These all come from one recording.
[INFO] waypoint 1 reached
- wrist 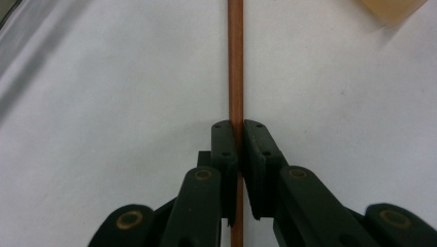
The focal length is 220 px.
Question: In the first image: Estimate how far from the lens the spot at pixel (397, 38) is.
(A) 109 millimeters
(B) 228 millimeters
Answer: (A)

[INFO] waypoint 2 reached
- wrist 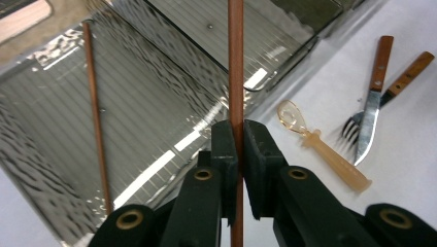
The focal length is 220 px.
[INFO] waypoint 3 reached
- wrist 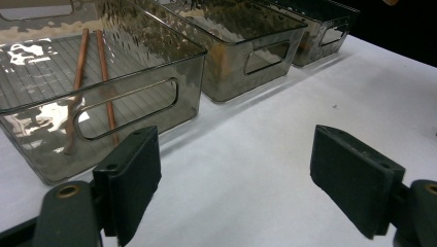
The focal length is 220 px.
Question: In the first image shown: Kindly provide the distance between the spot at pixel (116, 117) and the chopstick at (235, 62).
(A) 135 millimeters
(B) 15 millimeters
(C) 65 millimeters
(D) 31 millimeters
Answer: (C)

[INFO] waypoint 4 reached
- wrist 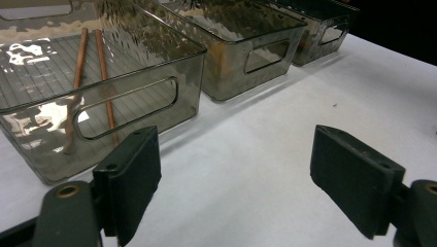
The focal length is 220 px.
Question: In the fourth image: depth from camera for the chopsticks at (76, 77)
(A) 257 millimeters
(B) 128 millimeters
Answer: (A)

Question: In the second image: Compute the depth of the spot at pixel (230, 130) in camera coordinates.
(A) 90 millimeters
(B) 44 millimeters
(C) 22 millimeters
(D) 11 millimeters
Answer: (A)

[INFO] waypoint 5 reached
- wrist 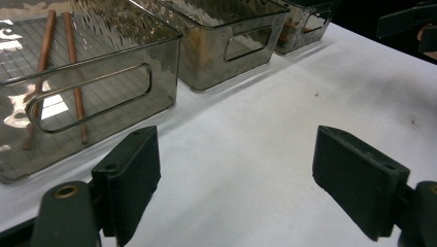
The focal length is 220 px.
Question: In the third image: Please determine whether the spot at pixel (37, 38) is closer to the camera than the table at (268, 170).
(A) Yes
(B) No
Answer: (B)

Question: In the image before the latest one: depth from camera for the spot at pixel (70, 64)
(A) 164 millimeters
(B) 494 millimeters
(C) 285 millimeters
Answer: (C)

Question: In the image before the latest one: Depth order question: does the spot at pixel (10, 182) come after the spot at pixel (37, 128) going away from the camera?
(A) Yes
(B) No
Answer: (A)

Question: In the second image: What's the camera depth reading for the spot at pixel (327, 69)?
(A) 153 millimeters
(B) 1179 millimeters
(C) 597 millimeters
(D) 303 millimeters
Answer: (D)

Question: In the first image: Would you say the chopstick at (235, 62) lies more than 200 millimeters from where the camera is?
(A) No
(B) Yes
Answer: (A)

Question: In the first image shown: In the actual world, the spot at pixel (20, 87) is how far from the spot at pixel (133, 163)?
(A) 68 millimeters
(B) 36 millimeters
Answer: (A)

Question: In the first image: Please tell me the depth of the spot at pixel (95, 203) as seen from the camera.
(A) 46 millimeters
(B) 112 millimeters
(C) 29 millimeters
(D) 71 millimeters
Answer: (B)

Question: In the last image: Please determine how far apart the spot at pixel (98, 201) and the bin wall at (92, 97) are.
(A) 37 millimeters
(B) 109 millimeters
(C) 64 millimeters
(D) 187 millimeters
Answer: (D)

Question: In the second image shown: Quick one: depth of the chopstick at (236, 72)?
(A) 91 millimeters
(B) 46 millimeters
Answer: (A)

